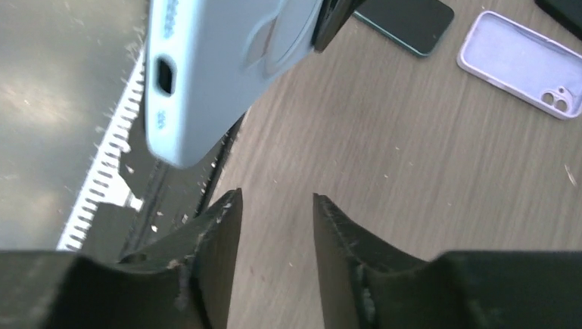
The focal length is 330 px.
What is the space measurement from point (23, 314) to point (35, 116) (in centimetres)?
42.5

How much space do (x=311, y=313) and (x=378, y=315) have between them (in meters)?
0.332

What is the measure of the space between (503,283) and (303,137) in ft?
1.121

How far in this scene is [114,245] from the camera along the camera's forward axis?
1.147 ft

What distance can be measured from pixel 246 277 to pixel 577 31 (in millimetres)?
479

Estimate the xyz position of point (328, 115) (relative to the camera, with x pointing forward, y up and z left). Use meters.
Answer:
(0.375, 0.056, -0.042)

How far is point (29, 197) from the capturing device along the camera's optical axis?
1.147 feet

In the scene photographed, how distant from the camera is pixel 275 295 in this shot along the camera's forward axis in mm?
356

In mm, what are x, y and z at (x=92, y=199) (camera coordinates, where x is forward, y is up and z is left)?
(353, -38, 219)

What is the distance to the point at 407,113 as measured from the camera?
37.9 cm

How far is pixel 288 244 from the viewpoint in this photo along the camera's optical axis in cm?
36.1

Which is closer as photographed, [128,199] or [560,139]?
[128,199]

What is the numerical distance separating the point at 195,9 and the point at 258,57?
1.89 inches

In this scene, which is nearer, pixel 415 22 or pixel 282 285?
pixel 282 285

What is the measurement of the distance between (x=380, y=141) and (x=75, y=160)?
0.343 metres

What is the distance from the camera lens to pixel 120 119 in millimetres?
361

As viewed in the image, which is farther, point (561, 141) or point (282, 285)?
point (561, 141)

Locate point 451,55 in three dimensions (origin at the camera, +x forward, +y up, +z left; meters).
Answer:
(0.387, 0.129, -0.189)

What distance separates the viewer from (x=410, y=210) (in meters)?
0.370

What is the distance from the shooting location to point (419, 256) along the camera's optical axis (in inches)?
14.43

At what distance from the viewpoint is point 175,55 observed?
0.076 metres
